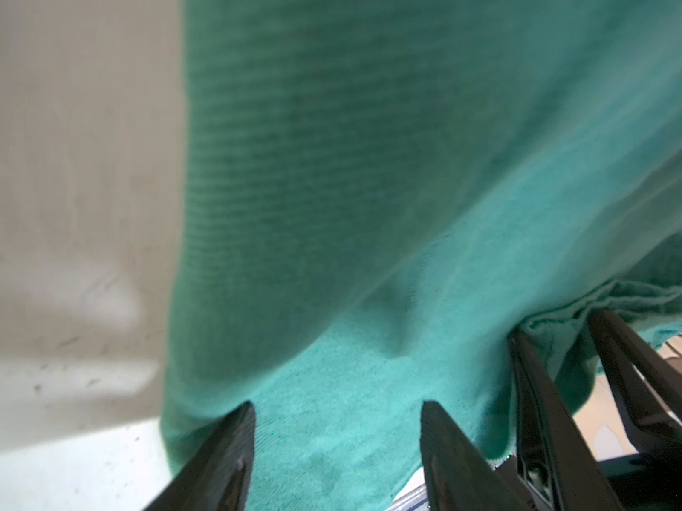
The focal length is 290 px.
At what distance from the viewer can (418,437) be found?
0.511ft

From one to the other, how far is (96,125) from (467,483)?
0.095m

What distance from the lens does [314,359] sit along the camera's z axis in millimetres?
95

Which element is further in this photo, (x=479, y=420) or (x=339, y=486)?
(x=479, y=420)

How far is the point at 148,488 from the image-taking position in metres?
0.100

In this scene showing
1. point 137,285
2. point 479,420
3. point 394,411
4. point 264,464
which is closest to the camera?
point 137,285

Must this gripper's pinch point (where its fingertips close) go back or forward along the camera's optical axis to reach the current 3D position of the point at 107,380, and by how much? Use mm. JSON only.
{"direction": "back", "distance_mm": 25}

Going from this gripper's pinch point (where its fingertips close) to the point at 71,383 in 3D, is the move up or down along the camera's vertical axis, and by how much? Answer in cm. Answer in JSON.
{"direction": "up", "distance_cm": 2.3}

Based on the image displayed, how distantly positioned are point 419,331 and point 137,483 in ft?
0.355

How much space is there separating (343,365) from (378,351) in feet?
0.047

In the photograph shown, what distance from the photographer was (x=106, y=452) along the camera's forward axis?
82mm

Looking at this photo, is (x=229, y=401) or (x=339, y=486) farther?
(x=339, y=486)

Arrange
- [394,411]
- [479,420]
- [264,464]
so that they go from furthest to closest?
[479,420], [394,411], [264,464]

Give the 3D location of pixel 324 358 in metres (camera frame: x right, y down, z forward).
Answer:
(-0.006, 0.032, 0.096)

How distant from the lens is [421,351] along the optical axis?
118 millimetres

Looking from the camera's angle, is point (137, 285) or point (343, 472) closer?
point (137, 285)

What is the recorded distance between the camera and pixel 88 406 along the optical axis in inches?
2.79

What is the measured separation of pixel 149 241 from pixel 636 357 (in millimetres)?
221

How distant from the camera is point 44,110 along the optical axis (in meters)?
0.041

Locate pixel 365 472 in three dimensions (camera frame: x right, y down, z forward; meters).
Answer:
(0.013, 0.105, 0.148)

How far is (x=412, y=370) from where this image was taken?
0.123 m

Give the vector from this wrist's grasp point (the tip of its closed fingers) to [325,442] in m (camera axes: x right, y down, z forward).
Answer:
(-0.005, 0.021, 0.024)

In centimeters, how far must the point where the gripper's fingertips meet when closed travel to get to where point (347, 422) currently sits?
2.8

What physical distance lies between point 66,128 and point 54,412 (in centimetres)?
6.4

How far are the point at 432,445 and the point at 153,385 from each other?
0.079 metres

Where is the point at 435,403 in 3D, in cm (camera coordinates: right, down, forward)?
(2.9, 4.3, 8.9)

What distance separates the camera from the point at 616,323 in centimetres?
15.7
